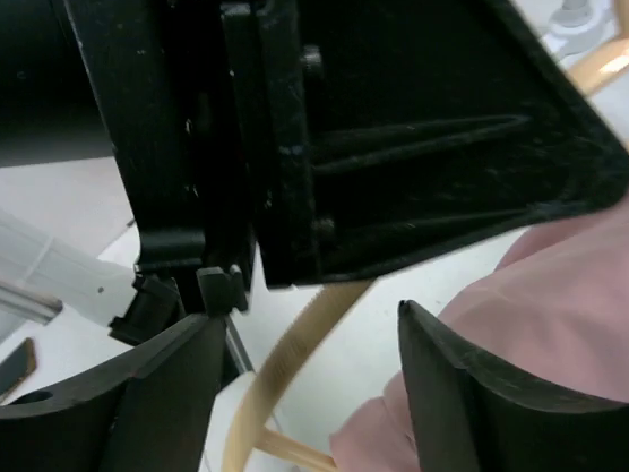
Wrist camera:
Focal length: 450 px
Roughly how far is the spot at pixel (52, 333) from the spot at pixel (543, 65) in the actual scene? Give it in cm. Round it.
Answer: roughly 87 centimetres
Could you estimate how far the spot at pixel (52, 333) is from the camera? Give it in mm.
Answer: roughly 767 millimetres
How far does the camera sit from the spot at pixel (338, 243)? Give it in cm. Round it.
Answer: roughly 9 centimetres
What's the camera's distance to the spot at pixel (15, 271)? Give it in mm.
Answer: roughly 404 millimetres
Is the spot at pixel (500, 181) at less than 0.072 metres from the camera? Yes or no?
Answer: no
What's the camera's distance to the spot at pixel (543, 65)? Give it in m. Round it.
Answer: roughly 0.08 metres
